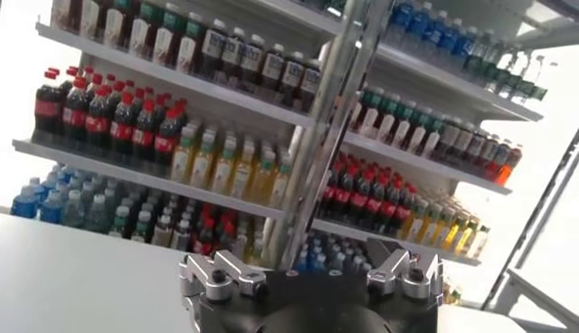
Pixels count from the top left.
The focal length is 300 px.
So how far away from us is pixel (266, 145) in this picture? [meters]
about 1.157m
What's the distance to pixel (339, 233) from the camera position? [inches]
about 46.5in
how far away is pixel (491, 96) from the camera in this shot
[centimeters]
about 119.0cm
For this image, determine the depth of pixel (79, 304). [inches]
about 14.7in
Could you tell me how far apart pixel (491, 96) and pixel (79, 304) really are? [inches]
about 56.4in
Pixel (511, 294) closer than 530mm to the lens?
no
